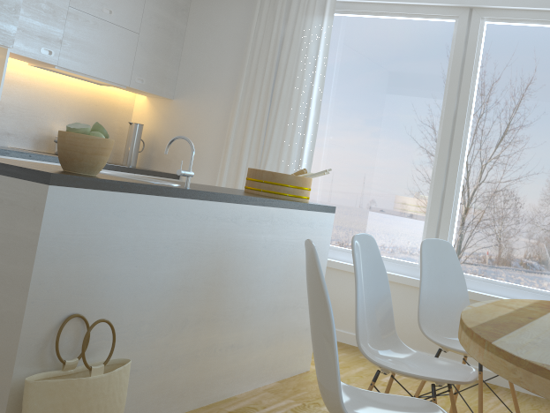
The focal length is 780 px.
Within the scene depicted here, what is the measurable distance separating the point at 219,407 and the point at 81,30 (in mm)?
2896

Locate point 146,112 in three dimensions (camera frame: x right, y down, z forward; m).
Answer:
(-1.09, -0.79, 6.52)

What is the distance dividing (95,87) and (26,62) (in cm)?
91

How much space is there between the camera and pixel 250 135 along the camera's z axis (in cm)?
598

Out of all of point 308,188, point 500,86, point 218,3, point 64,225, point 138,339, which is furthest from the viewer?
point 218,3

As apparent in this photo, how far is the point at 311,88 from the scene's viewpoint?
581cm

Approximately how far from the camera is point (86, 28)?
17.5 feet

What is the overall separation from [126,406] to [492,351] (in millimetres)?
1539

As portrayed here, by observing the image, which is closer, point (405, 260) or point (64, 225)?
point (64, 225)

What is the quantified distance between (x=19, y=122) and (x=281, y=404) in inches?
113

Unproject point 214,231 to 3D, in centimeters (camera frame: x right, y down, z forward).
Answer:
(-27, 11, 343)

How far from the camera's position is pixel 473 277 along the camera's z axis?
535 cm

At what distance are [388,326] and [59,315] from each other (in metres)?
1.30

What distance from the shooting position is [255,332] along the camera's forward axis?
3.95 meters

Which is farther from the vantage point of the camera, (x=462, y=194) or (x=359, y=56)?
(x=359, y=56)

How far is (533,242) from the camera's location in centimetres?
520

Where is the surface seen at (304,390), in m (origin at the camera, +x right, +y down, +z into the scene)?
(0.15, 0.94, 4.20)

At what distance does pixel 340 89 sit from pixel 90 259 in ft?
11.4

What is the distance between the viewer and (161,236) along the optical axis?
3081mm

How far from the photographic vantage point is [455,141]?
541 centimetres

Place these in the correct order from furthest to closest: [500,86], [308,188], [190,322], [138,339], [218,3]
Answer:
[218,3], [500,86], [308,188], [190,322], [138,339]

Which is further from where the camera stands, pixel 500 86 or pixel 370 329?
pixel 500 86

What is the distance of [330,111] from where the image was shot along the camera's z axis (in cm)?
588
